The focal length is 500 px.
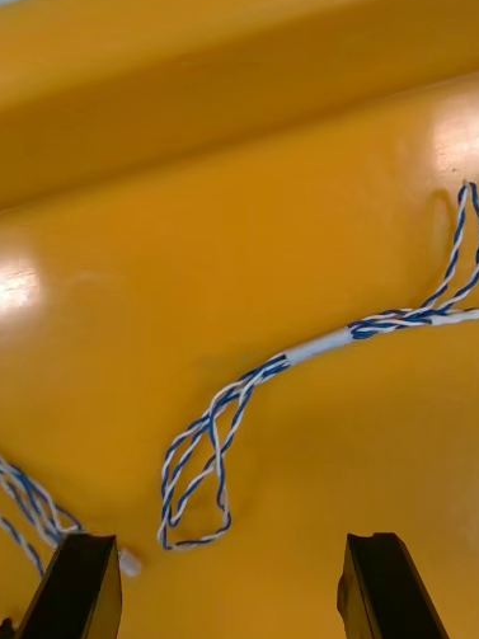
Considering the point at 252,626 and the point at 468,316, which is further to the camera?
the point at 252,626

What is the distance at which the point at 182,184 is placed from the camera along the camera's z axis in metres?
0.15

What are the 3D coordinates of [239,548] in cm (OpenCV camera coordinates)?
(0.0, 7.4, 16.5)

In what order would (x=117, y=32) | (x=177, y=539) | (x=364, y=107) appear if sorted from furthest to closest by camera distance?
(x=177, y=539)
(x=364, y=107)
(x=117, y=32)

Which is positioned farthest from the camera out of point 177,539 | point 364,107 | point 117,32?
point 177,539

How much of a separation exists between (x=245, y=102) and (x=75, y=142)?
0.133 ft

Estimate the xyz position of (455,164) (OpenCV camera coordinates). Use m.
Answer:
(0.064, -0.046, 0.147)

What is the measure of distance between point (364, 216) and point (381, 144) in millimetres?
21

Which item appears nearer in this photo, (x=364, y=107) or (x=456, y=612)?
(x=364, y=107)

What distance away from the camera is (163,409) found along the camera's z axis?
157 millimetres

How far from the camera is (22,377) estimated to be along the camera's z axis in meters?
0.15

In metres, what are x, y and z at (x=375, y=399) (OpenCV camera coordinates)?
(0.042, 0.025, 0.157)

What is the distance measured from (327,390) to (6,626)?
0.13m

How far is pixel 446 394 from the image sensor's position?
6.21 inches

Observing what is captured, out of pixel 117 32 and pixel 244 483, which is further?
pixel 244 483

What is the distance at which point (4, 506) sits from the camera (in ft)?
0.52

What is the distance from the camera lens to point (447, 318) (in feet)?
0.48

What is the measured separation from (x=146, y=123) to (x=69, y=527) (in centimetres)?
12.4

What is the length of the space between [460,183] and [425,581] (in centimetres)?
12.9

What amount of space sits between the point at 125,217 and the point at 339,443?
9.6 cm

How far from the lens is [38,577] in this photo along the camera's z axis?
0.17 metres

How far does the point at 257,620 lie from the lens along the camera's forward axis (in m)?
0.17

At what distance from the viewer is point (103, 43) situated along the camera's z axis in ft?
0.27
